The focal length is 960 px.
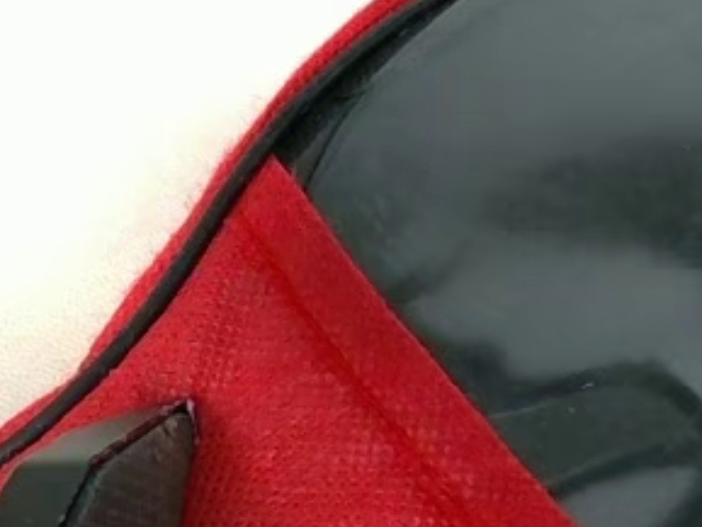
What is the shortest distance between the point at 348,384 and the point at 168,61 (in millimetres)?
60

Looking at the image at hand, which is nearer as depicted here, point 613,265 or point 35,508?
point 35,508

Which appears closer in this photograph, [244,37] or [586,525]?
[586,525]

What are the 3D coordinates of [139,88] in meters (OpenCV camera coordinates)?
(-0.029, -0.024, 0.136)

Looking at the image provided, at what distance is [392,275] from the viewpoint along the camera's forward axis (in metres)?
0.108

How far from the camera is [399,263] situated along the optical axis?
0.357 ft

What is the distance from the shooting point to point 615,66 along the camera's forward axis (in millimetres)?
115

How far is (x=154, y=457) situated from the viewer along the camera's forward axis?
0.088m

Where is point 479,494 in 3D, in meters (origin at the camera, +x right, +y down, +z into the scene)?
(0.013, 0.023, 0.093)

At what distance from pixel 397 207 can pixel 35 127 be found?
5.4 cm

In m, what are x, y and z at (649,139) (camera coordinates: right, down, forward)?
(0.035, -0.015, 0.112)

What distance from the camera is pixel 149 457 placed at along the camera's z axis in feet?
0.283

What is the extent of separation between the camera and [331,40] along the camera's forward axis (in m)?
0.119

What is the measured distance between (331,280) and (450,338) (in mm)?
15

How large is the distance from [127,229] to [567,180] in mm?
56

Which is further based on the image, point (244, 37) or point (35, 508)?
point (244, 37)

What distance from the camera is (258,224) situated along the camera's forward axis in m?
0.115

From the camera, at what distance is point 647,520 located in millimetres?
94

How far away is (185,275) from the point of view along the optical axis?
118 millimetres

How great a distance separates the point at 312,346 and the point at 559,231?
0.031m

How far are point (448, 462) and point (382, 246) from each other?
0.089ft
